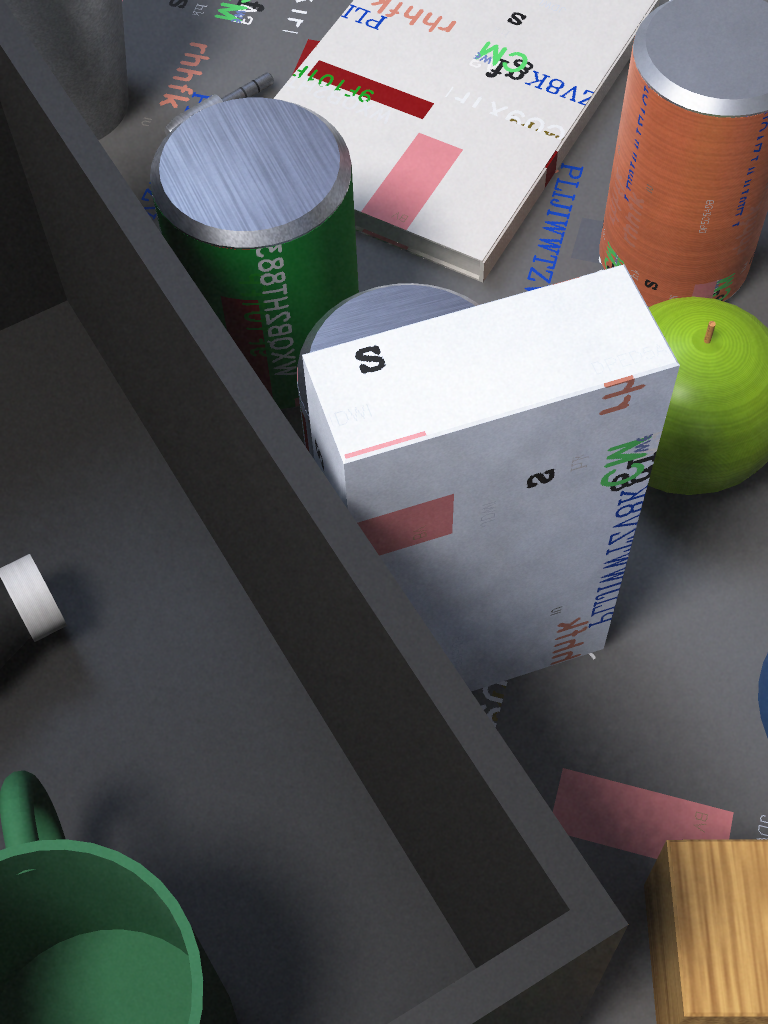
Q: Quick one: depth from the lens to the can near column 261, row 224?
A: 50.1 centimeters.
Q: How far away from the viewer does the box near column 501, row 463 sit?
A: 39.2 centimeters.
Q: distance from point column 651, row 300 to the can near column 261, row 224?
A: 19.1 centimeters.
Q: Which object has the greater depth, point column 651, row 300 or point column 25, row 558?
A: Point column 651, row 300.
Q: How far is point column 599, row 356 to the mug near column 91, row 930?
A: 25.9 centimeters.
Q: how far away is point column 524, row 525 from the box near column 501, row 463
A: 4.1 centimeters.
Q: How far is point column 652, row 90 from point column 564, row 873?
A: 31.5 centimeters.
